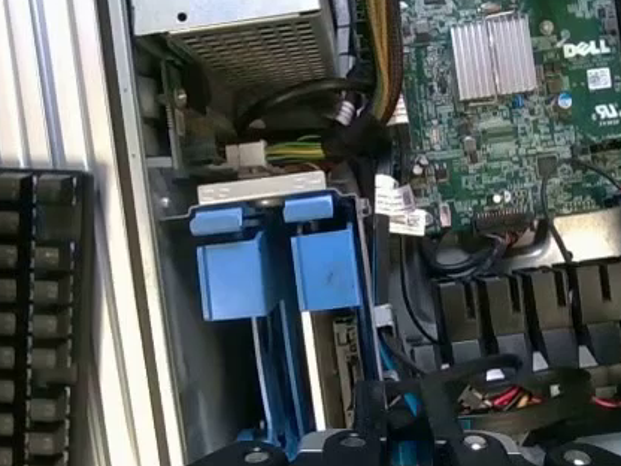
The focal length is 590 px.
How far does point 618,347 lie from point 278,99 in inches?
7.37

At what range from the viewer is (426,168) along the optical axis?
1.099 feet

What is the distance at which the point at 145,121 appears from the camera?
0.201 m

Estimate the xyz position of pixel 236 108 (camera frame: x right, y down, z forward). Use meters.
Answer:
(-0.035, -0.061, 0.287)

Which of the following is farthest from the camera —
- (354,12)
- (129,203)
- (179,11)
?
(129,203)

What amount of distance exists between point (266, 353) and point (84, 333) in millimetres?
177

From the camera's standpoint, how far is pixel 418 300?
0.342 metres

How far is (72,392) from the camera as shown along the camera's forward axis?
36.3 cm

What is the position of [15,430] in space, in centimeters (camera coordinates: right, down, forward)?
(-17.0, 11.4, 35.4)

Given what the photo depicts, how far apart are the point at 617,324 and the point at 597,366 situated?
0.021m

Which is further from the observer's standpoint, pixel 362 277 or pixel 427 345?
pixel 427 345

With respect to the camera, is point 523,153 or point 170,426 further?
point 523,153

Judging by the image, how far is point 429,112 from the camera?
1.096ft

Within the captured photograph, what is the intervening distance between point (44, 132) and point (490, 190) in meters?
0.279

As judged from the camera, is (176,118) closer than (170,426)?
No

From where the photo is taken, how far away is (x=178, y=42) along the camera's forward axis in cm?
20.7

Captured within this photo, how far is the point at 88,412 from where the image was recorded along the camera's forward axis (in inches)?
14.98

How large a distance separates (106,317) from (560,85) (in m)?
0.309

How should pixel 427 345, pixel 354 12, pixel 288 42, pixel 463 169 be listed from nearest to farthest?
1. pixel 288 42
2. pixel 427 345
3. pixel 354 12
4. pixel 463 169

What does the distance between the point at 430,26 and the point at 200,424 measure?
0.246 metres

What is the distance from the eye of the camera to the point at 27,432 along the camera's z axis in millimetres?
354

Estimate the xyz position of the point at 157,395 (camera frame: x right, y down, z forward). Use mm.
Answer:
(-96, 103, 383)

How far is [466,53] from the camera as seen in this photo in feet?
1.060
